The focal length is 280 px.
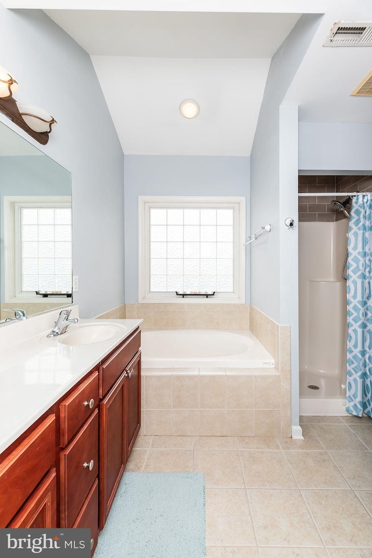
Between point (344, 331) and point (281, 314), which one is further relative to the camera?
point (344, 331)

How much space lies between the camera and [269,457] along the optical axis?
1818 mm

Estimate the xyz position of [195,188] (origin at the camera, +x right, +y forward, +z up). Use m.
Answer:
(0.10, 3.06, 1.00)

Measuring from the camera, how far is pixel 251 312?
9.85 feet

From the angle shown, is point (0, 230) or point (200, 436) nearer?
point (0, 230)

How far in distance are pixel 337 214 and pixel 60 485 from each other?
3.15 m

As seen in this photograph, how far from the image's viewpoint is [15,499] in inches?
25.1

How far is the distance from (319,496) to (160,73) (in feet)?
10.4

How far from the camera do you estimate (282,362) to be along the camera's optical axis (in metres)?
2.04

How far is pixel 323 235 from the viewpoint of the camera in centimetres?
287

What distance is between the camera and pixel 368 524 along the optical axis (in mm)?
1333

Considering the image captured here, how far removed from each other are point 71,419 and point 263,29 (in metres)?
2.56

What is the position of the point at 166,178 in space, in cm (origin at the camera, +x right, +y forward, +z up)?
(-22, 306, 112)

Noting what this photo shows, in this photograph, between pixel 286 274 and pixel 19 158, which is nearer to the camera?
pixel 19 158

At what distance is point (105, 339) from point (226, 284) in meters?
1.85

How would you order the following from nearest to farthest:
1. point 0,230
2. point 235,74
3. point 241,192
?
1. point 0,230
2. point 235,74
3. point 241,192

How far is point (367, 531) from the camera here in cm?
130

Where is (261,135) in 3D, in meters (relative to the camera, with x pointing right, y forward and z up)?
(0.70, 2.53, 1.32)

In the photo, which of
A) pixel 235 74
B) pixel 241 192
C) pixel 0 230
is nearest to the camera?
pixel 0 230

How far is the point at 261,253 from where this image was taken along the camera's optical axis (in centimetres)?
256

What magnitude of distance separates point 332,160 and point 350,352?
1.55 meters

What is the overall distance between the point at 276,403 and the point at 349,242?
1.38 metres

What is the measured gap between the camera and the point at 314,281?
2844mm
